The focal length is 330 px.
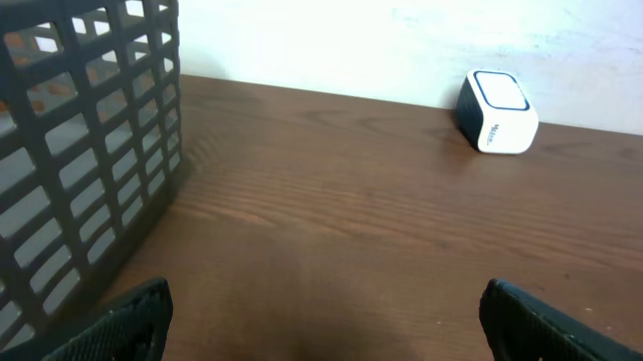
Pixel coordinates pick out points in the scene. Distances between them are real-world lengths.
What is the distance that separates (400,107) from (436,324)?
41.5cm

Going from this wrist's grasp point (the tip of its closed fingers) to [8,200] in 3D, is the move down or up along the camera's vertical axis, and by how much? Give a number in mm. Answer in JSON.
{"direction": "up", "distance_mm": 25}

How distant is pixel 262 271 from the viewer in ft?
0.927

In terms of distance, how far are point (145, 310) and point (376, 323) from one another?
0.678 ft

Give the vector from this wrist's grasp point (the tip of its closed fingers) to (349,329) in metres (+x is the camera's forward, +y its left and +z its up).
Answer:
(0.154, -0.020, -0.080)

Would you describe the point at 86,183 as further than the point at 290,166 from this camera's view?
No

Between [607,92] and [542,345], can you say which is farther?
[607,92]

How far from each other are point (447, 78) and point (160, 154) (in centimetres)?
49.0

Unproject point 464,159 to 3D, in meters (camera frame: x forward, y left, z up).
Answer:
(0.470, -0.203, 0.031)

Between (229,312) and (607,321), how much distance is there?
1.052 feet

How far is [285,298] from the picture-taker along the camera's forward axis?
0.264 m

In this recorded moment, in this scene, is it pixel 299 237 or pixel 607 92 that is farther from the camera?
pixel 607 92

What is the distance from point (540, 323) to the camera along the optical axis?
7.0 centimetres

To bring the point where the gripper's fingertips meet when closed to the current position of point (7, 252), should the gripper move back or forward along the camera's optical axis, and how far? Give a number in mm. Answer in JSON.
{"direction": "forward", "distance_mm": 57}

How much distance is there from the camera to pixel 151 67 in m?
0.235

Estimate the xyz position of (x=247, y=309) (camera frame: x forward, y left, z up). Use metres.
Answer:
(0.253, 0.059, -0.100)

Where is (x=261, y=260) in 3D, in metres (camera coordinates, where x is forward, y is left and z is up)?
(0.291, 0.055, -0.071)

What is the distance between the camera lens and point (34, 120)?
14.8 centimetres

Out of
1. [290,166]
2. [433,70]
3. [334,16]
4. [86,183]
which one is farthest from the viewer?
[433,70]

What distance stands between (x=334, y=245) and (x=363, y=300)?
6.2 cm

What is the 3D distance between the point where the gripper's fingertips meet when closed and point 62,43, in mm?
170

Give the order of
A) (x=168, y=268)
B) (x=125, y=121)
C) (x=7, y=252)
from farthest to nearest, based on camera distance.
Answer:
(x=168, y=268)
(x=125, y=121)
(x=7, y=252)

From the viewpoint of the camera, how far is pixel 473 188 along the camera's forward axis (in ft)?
1.369

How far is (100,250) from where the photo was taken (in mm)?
228

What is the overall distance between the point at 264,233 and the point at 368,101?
1.202ft

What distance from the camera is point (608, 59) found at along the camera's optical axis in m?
0.532

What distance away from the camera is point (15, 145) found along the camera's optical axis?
14.2 centimetres
